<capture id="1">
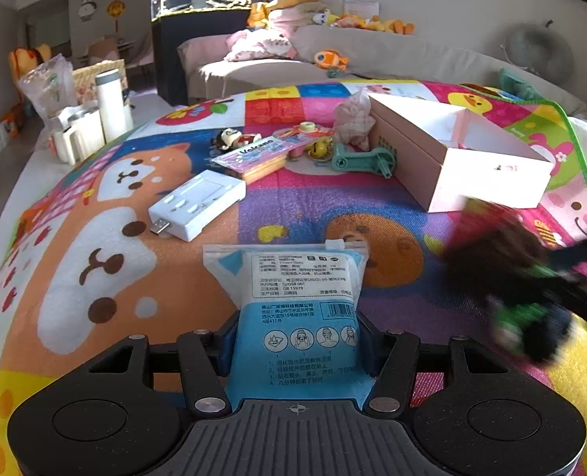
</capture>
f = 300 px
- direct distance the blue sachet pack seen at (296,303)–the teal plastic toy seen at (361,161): 23.2 cm
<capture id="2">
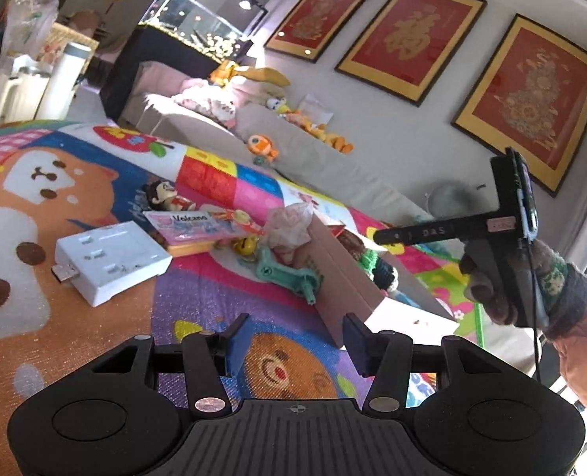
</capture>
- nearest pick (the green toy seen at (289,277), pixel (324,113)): The green toy seen at (289,277)
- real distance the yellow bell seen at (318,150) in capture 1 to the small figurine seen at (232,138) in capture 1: 9.9 cm
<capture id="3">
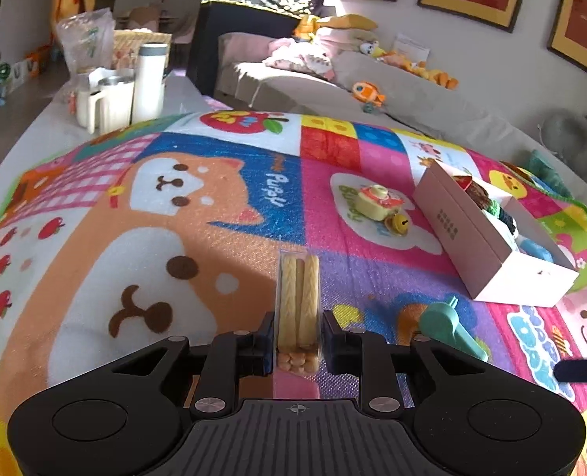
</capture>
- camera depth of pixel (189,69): 213.2 cm
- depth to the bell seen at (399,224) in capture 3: 30.4 cm
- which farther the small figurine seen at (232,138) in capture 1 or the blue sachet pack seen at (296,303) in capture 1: The small figurine
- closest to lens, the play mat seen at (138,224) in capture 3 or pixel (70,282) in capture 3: Pixel (70,282) in capture 3
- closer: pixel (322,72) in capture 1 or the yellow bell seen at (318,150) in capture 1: The yellow bell seen at (318,150) in capture 1
